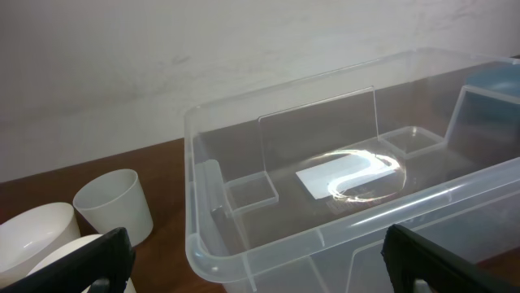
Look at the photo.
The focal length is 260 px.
camera depth of the white bowl at pixel column 42, row 229 = 0.371 m
the white plastic cup at pixel column 106, row 207 left-right relation to gripper = left
lateral move to align with the white bowl at pixel column 42, row 229 = left: 0.311 m
fingertips to the white plastic cup at pixel column 106, row 207 along approach axis = 0.161 m
